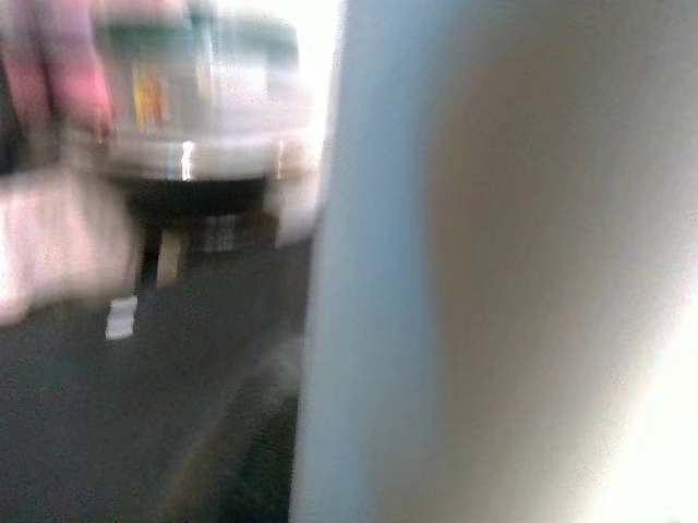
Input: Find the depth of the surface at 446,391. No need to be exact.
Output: 6 centimeters.
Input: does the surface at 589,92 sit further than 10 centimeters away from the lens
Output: No.
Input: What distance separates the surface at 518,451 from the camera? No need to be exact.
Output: 6 centimeters.
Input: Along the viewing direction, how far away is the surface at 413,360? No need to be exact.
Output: 6 centimeters.
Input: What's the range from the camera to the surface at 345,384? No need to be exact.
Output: 7 centimeters.
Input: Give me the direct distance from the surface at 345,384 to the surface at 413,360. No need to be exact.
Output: 1 centimeter.
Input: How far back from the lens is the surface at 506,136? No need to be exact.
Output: 5 centimeters.
